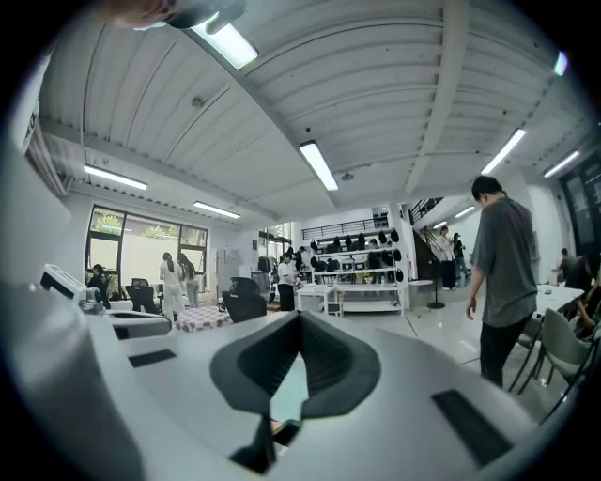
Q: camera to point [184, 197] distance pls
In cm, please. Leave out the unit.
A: 264.7
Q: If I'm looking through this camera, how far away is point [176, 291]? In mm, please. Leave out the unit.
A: 2056
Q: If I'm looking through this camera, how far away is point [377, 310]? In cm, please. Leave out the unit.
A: 273.0
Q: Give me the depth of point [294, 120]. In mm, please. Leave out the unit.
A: 1375
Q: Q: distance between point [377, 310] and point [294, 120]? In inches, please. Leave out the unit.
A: 145.5
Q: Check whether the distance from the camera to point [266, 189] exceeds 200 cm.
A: Yes
